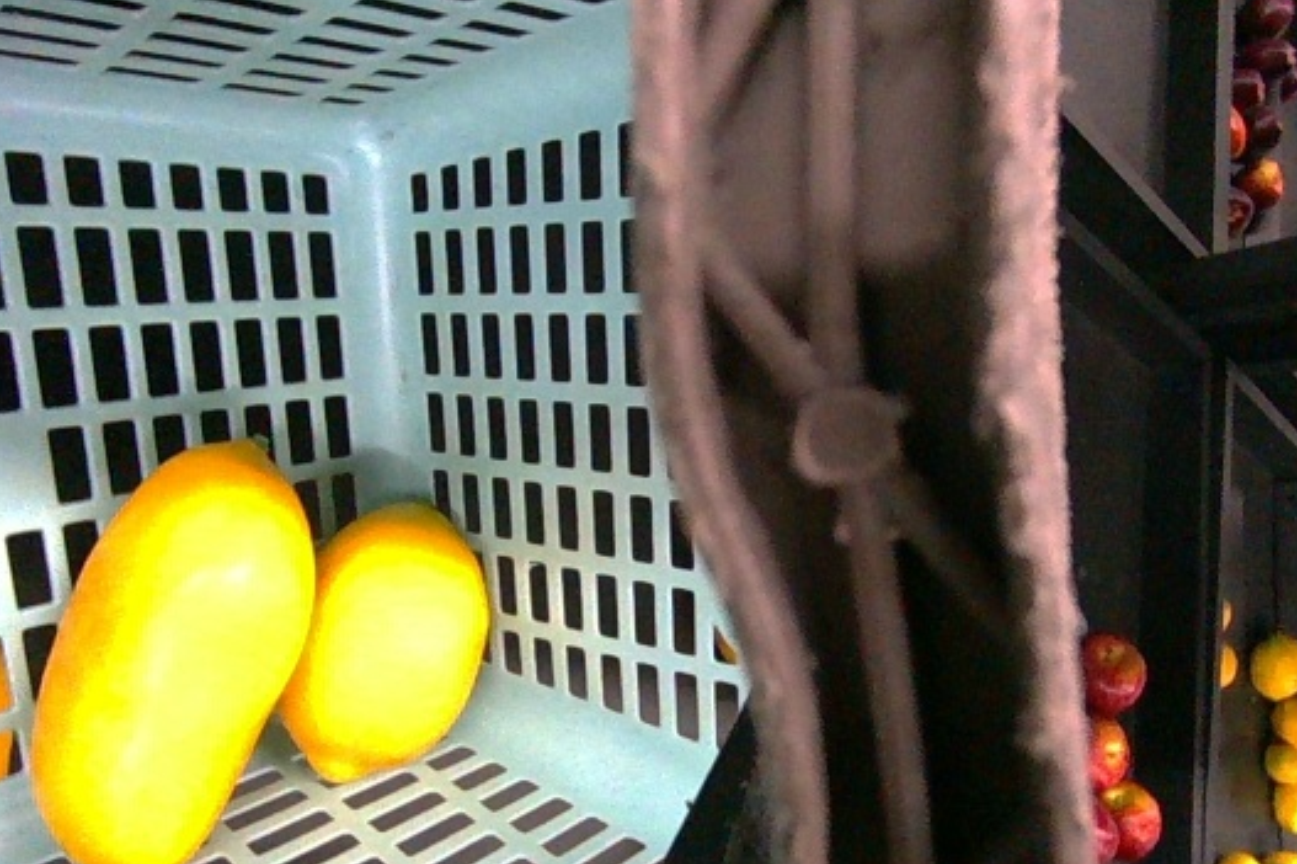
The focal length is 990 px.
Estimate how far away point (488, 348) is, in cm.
30.7
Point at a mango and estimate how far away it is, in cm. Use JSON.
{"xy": [175, 658], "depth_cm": 24.7}
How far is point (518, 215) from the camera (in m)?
0.29
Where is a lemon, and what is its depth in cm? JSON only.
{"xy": [392, 638], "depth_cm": 29.6}
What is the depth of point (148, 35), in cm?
23.2
